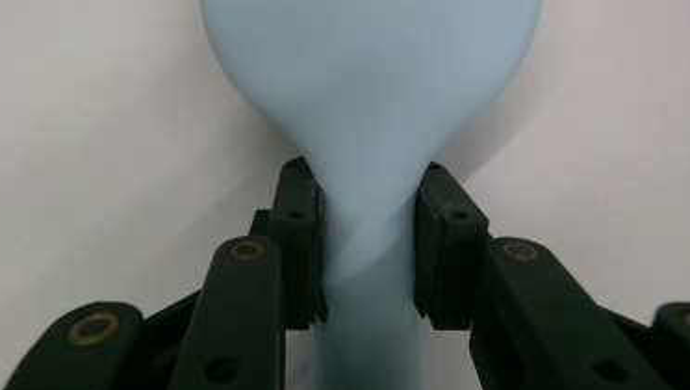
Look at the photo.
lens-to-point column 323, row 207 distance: 8.4 cm
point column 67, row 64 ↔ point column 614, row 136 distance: 15.9 cm
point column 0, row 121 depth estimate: 11.1 cm
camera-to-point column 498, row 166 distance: 11.5 cm
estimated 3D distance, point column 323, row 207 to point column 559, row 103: 7.9 cm
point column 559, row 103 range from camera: 11.7 cm
